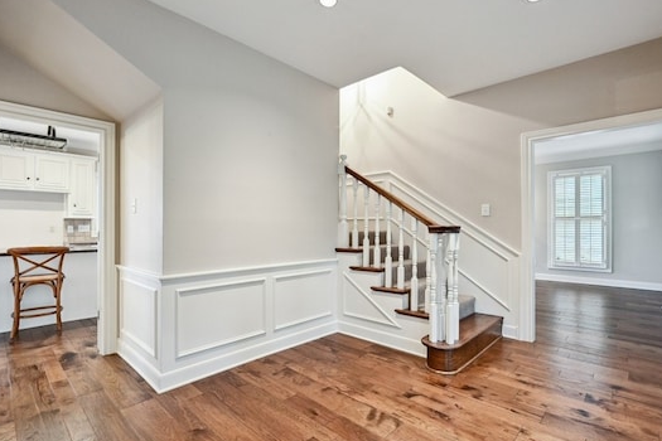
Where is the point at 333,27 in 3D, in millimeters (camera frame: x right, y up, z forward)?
(21, 1474, 2609)

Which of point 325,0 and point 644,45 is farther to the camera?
point 644,45

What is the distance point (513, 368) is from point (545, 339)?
94 cm

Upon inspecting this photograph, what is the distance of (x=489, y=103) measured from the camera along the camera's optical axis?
355 centimetres

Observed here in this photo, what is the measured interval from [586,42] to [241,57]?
281 cm

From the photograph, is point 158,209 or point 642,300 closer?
point 158,209

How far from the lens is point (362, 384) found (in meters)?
2.41

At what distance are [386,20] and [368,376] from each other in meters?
2.65

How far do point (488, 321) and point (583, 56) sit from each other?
8.25ft

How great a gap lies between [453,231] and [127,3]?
2801mm

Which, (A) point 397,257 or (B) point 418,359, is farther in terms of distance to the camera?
(A) point 397,257

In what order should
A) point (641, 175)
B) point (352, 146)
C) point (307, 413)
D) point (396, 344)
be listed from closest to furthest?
point (307, 413) → point (396, 344) → point (352, 146) → point (641, 175)

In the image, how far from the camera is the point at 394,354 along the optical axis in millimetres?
2959

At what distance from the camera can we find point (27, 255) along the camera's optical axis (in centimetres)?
380

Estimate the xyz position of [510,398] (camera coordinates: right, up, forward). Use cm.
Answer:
(117, -116, 219)

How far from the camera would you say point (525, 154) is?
3.30 meters

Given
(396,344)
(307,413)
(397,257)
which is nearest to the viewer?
(307,413)

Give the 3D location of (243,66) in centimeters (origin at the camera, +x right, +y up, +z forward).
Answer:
(-72, 129, 286)

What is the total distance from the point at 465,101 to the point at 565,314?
9.77 feet

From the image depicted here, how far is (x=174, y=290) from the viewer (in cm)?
245

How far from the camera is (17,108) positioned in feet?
8.48

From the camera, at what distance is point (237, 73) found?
2.82m

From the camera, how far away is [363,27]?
8.52 ft
